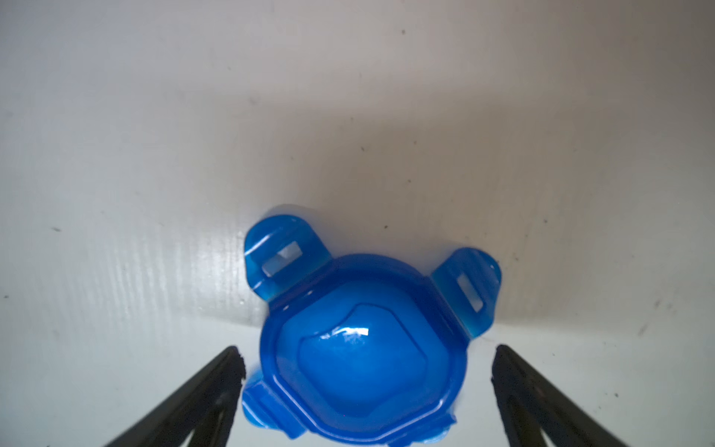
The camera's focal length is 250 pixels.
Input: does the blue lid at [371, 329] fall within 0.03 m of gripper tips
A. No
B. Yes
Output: B
